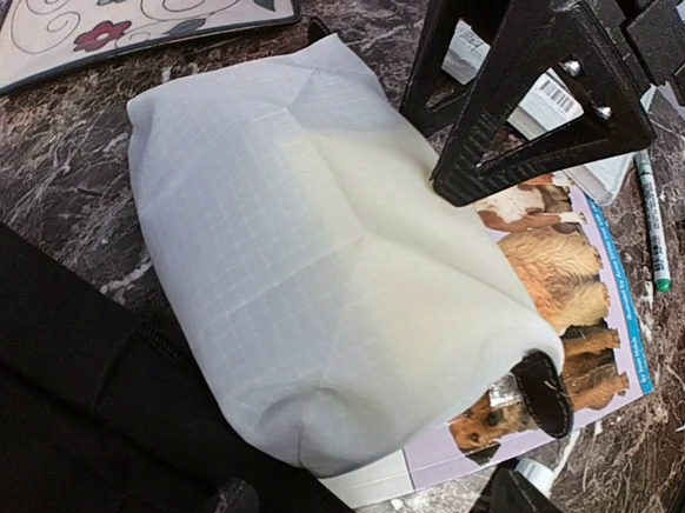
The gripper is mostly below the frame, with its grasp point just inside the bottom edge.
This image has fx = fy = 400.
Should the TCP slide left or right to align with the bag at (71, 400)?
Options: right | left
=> left
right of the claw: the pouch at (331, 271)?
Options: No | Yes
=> No
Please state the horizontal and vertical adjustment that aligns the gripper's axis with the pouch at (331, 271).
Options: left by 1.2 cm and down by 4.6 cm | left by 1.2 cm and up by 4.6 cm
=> left by 1.2 cm and up by 4.6 cm
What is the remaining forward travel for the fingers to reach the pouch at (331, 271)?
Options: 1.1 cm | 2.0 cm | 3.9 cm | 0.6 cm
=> 3.9 cm
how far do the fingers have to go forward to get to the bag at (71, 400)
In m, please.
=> 0.013 m
